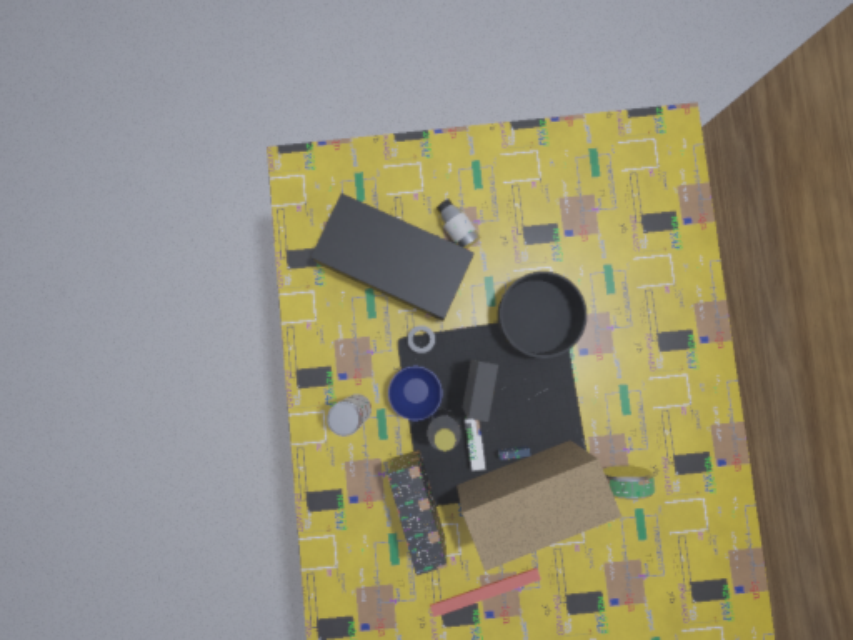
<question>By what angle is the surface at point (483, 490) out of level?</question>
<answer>90°.</answer>
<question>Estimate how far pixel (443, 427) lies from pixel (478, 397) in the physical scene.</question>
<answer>7 cm.</answer>
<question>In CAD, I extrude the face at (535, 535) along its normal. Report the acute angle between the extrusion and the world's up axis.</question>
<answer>0°.</answer>
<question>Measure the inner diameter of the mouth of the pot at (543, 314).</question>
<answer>14 cm.</answer>
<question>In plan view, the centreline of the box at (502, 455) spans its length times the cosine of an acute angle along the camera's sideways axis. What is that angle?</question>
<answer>8°.</answer>
